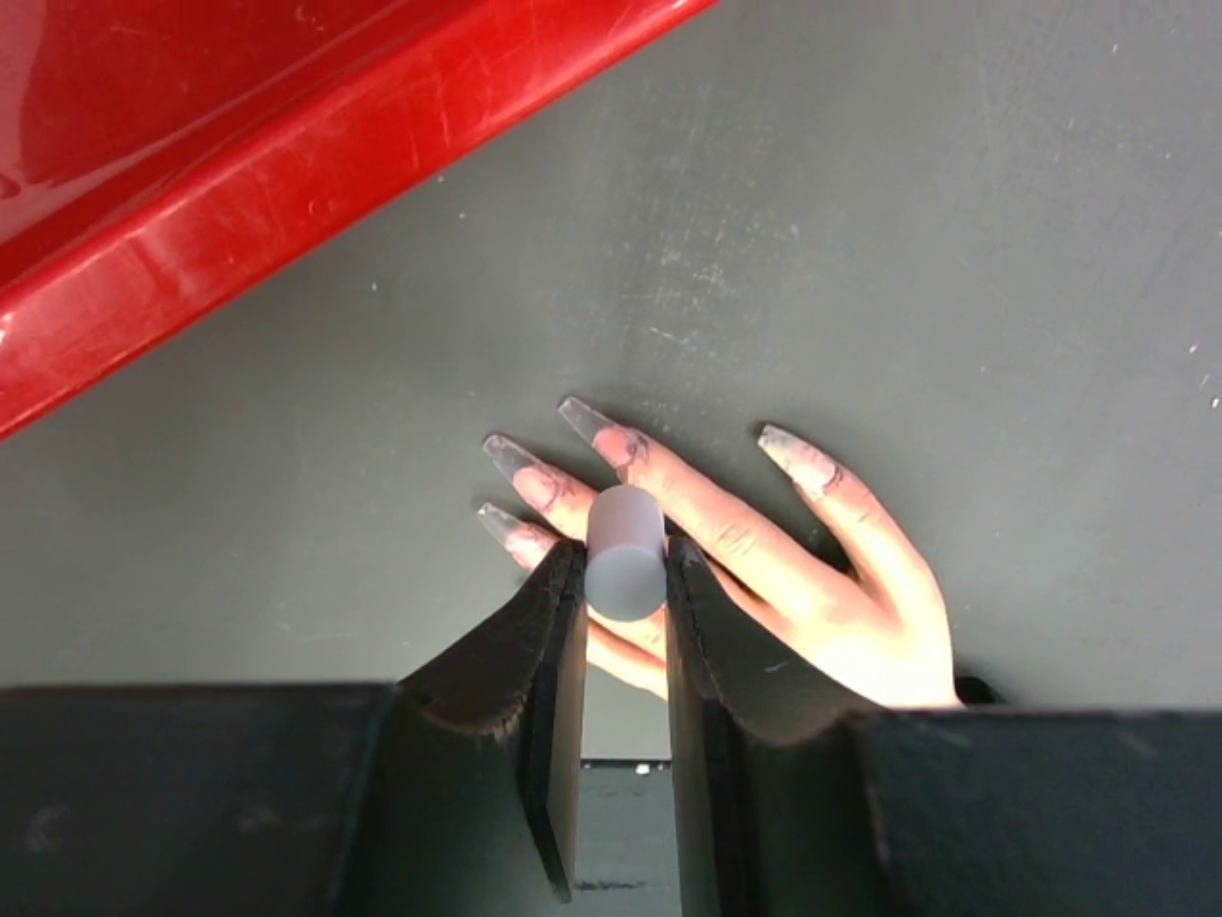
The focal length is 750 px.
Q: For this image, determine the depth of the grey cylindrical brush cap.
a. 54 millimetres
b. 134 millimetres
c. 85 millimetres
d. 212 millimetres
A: b
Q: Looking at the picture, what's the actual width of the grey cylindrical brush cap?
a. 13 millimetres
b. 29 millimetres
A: a
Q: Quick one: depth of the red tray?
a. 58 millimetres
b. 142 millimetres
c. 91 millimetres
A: b
